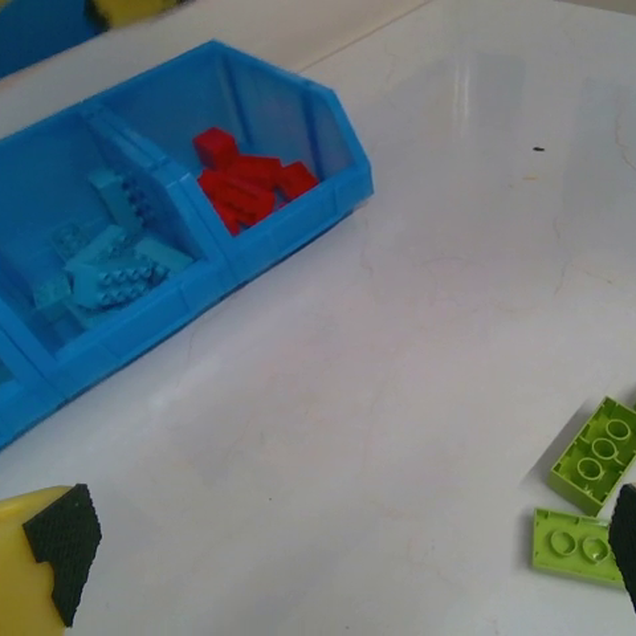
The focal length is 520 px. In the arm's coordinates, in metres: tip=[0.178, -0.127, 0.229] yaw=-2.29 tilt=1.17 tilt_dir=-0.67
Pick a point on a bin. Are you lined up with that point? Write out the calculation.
Bin: pixel (316, 199)
Spot straight below the gripper: below the image
Error right in the image ~ -0.047 m
Error up in the image ~ 0.326 m
Image right, in the arm's axes = (cos(yaw), sin(yaw)) = (cos(-2.29), sin(-2.29)) = (-0.659, -0.752)
Image up, in the arm's axes = (-sin(yaw), cos(yaw)) = (0.752, -0.659)
Move = error right * image right + error up * image up = -0.047 * (-0.659, -0.752) + 0.326 * (0.752, -0.659) = (0.276, -0.179) m
Target = tip + move = (0.178, -0.127) + (0.276, -0.179) = (0.454, -0.306) m
Length of the move = sqrt(0.276**2 + (-0.179)**2) = 0.329 m
Lined up (within 0.02 m)? 0.329 >= 0.02, so no
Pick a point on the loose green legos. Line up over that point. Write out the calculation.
Loose green legos: pixel (599, 452)
Spot straight below the gripper: below the image
Error right in the image ~ 0.120 m
Error up in the image ~ 0.107 m
Image right, in the arm's axes = (cos(yaw), sin(yaw)) = (cos(-2.29), sin(-2.29)) = (-0.659, -0.752)
Image up, in the arm's axes = (-sin(yaw), cos(yaw)) = (0.752, -0.659)
Move = error right * image right + error up * image up = 0.120 * (-0.659, -0.752) + 0.107 * (0.752, -0.659) = (0.001, -0.161) m
Target = tip + move = (0.178, -0.127) + (0.001, -0.161) = (0.179, -0.288) m
Length of the move = sqrt(0.001**2 + (-0.161)**2) = 0.161 m
Lined up already (within 0.02 m)? 0.161 >= 0.02, so no
